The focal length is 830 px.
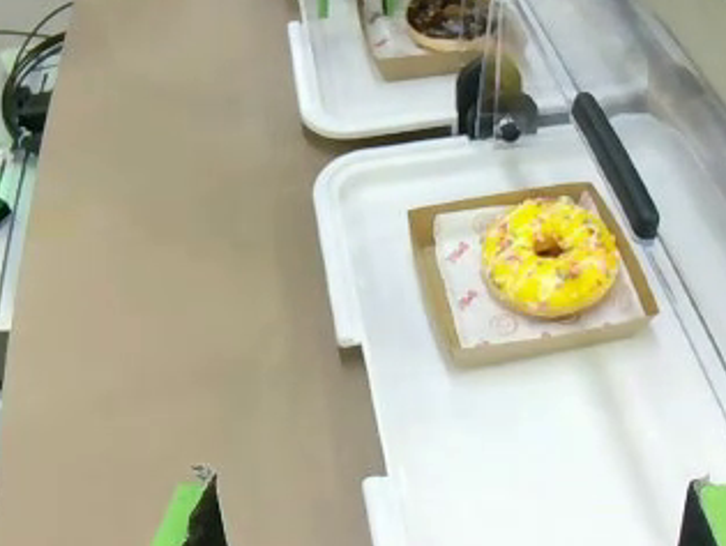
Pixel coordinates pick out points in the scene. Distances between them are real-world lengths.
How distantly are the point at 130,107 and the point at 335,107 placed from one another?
0.20 meters

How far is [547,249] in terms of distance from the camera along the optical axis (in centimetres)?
56.5

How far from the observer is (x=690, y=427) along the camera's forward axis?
48.7 centimetres

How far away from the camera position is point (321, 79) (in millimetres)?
743

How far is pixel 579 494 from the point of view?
1.523 feet

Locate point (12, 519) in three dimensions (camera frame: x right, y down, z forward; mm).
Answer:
(-225, 157, 489)

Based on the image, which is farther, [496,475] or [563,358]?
[563,358]

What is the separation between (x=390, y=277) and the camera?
22.95 inches

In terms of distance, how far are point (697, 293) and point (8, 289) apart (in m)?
0.70

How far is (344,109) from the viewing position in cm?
71.0

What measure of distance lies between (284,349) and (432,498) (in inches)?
6.01

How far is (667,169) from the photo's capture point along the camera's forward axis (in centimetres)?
38.1

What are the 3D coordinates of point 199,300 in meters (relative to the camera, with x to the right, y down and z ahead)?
(-0.118, 0.020, 0.595)

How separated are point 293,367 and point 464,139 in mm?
231

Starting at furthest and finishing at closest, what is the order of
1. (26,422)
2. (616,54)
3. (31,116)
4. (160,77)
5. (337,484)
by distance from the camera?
(31,116)
(160,77)
(26,422)
(337,484)
(616,54)

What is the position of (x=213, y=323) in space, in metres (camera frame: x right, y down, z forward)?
(-0.105, 0.036, 0.582)

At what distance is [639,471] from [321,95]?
0.42 m

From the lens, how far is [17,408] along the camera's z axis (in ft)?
1.79

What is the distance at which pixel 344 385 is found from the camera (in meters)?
0.54

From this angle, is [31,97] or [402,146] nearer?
[402,146]

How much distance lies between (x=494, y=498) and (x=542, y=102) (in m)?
0.35

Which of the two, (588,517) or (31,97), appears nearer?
(588,517)

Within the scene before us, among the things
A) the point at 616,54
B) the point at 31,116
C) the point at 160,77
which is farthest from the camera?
the point at 31,116
